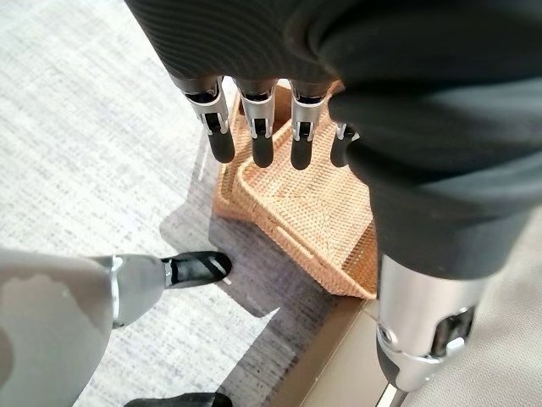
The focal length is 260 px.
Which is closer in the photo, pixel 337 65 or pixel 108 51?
pixel 337 65

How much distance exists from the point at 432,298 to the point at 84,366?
188mm

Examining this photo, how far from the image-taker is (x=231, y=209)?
19.37 inches

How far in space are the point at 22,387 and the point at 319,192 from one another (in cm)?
46.0

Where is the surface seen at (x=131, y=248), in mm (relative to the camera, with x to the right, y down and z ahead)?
(-288, 60, 517)

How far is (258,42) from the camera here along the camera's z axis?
0.06 m

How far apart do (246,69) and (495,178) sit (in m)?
0.07

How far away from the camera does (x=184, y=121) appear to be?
1.929 ft

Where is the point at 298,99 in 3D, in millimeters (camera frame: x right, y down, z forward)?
(10, -60, 132)

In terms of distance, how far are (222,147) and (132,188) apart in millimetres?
457

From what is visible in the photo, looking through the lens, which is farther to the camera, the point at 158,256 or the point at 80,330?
the point at 158,256

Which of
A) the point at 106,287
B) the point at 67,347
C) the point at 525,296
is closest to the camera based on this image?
the point at 67,347

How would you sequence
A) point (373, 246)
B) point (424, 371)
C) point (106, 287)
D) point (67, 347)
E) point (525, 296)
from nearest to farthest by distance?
point (424, 371) < point (67, 347) < point (106, 287) < point (525, 296) < point (373, 246)

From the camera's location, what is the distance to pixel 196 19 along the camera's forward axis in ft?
0.20

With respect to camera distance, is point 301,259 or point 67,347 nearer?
point 67,347

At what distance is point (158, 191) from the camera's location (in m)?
0.55

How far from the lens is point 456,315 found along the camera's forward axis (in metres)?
0.06

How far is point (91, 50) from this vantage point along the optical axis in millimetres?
562

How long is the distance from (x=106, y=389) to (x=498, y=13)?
0.64 meters

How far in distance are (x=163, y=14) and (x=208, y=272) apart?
1.649 ft

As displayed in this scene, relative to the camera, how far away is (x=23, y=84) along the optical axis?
516 mm

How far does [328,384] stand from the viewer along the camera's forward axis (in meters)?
0.35

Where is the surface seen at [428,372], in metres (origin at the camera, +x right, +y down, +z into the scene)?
(0.044, 0.045, 0.076)
